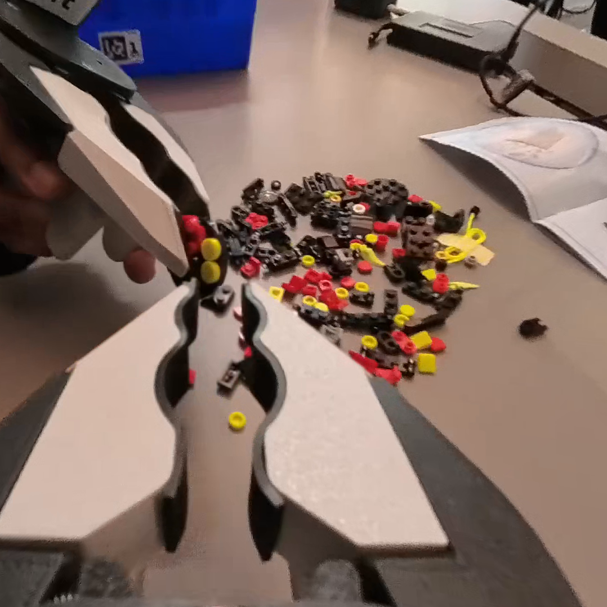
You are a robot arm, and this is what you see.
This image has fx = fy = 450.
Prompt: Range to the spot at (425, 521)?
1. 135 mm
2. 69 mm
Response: 2

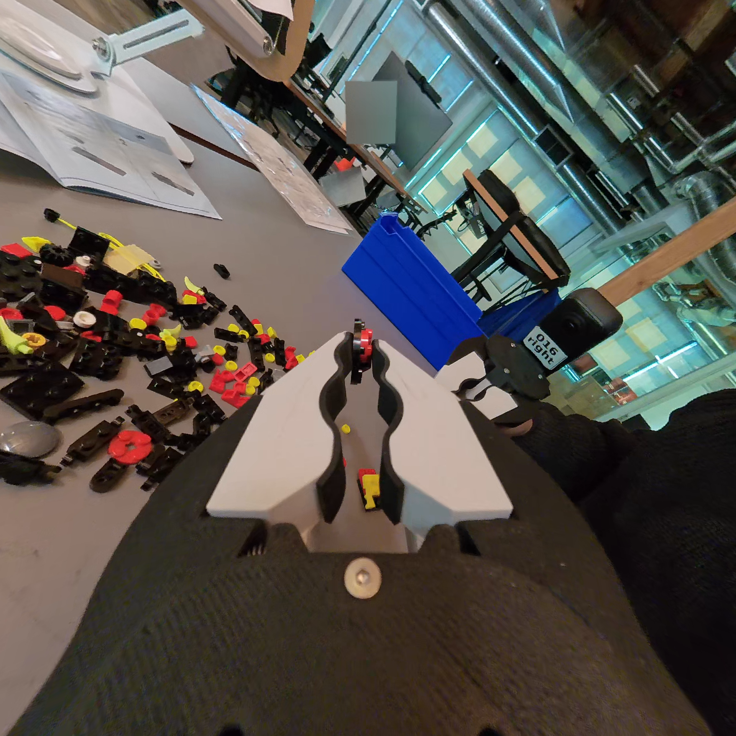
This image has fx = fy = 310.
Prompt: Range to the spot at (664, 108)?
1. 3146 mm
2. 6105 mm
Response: 1

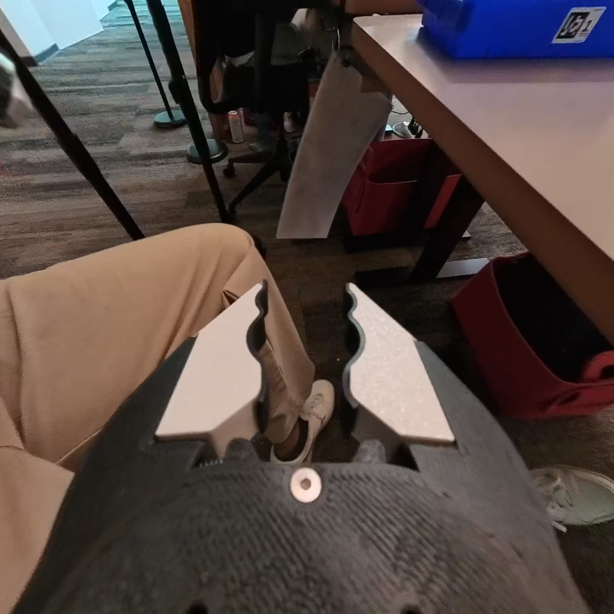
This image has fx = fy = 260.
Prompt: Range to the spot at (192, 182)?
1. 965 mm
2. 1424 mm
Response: 2

